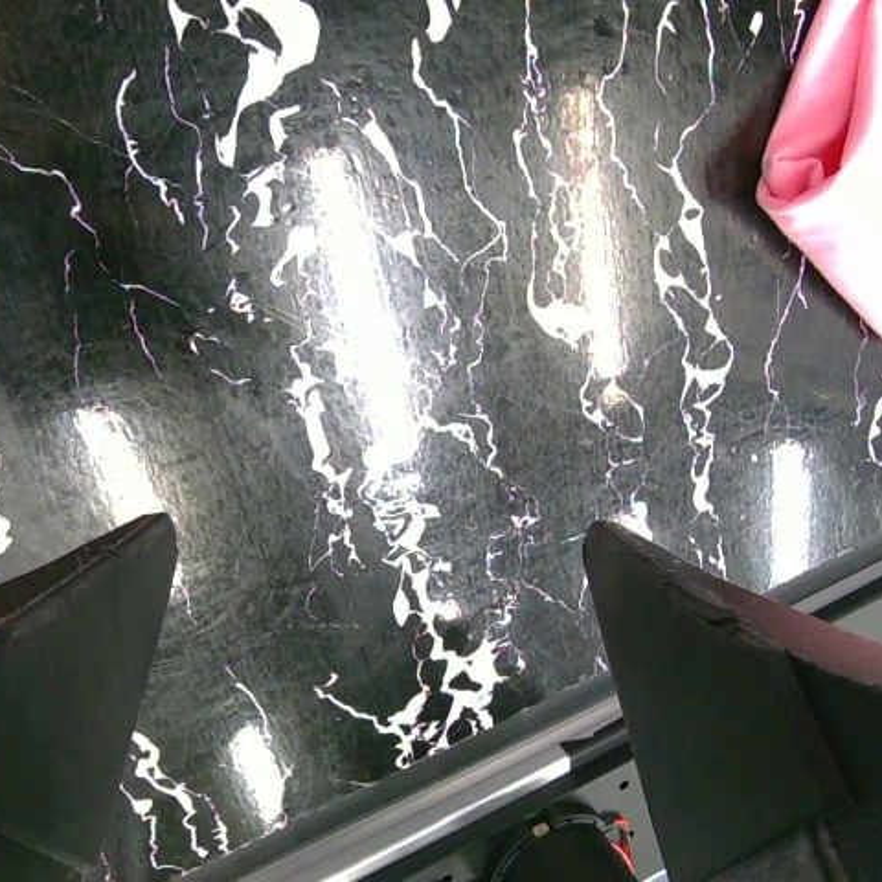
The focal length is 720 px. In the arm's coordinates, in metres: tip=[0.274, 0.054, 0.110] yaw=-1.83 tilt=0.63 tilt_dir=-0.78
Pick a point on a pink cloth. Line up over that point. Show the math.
Pink cloth: pixel (868, 184)
Going straight down, the gripper lands at: (280, 413)
Gap right in the image: about 0.228 m
Gap up in the image: about 0.077 m
Image right, in the arm's axes = (cos(yaw), sin(yaw)) = (cos(-1.83), sin(-1.83)) = (-0.256, -0.967)
Image up, in the arm's axes = (-sin(yaw), cos(yaw)) = (0.967, -0.256)
Move = gap right * image right + gap up * image up = 0.228 * (-0.256, -0.967) + 0.077 * (0.967, -0.256) = (0.016, -0.240) m
Target = tip + move = (0.274, 0.054) + (0.016, -0.240) = (0.290, -0.186) m
Distance to move = sqrt(0.016^2 + (-0.240)^2) = 0.241 m
Lined up already (within 0.02 m)? 0.241 >= 0.02, so no
